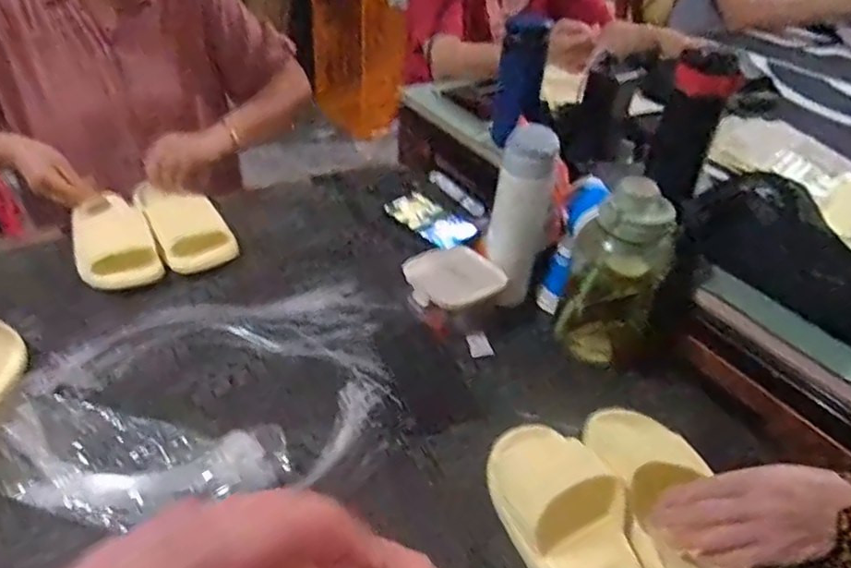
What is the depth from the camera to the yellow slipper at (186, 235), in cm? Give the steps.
Edges: (146, 183), (193, 275)
Real size across the view ≈ 15.9 cm
Apparent size = √((193 - 146)² + (275 - 183)²) = 103 px
Focal length ≈ 620 px
Depth = focal length × real size / apparent size = 620 × 15.9 / 103 = 95.7 cm
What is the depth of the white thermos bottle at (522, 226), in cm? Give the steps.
Edges: (540, 124), (502, 307)
Real size across the view ≈ 23.6 cm
Apparent size = √((540 - 502)² + (307 - 124)²) = 187 px
Depth = focal length × real size / apparent size = 620 × 23.6 / 187 = 78.2 cm
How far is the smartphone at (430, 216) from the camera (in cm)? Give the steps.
Edges: (390, 201), (471, 243)
Real size across the view ≈ 14.5 cm
Apparent size = √((471 - 390)² + (243 - 201)²) = 91 px
Depth = focal length × real size / apparent size = 620 × 14.5 / 91 = 98.8 cm
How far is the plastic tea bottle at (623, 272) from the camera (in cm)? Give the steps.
Edges: (650, 179), (581, 360)
Real size across the view ≈ 21.8 cm
Apparent size = √((650 - 581)² + (360 - 179)²) = 194 px
Depth = focal length × real size / apparent size = 620 × 21.8 / 194 = 69.7 cm
